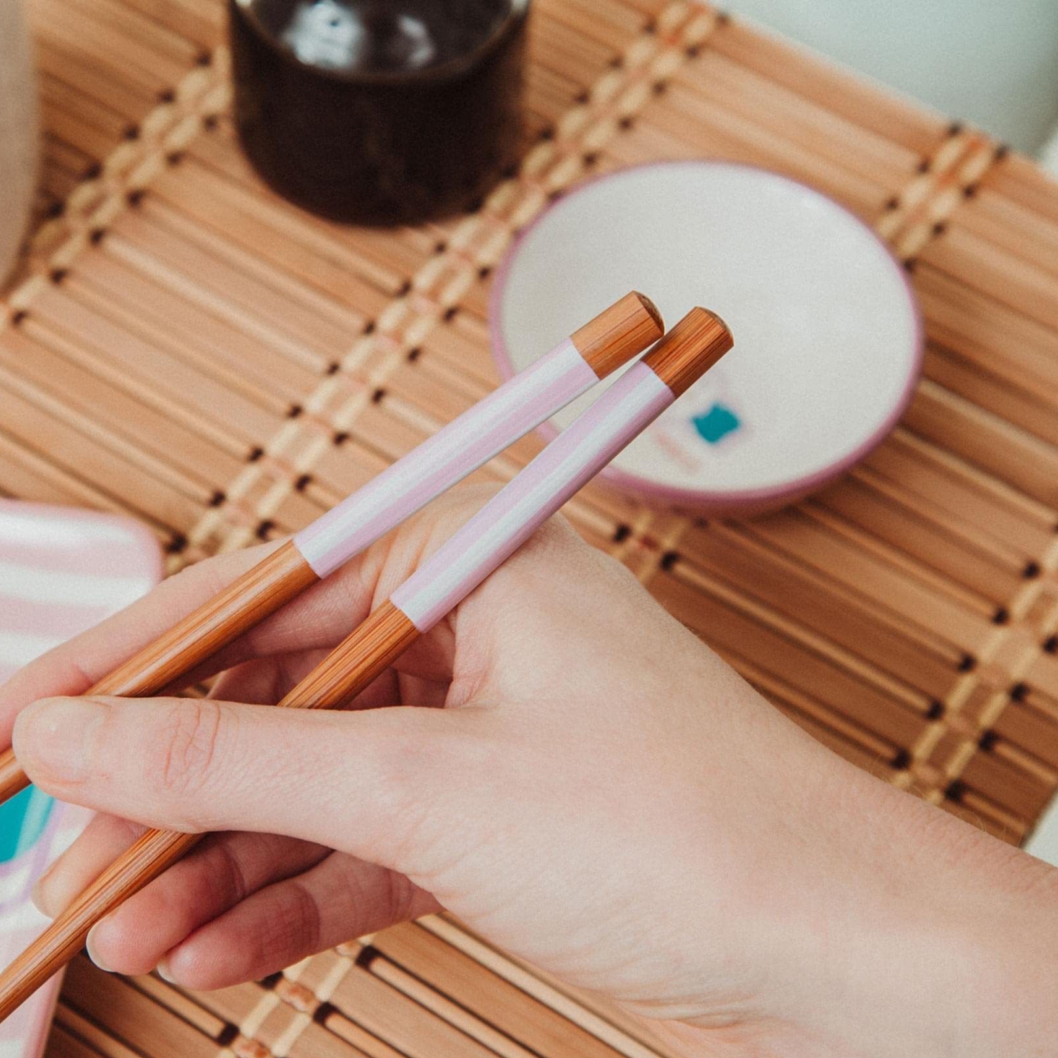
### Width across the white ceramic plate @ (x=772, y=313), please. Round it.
9 centimetres.

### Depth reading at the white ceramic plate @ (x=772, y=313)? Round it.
42 centimetres.

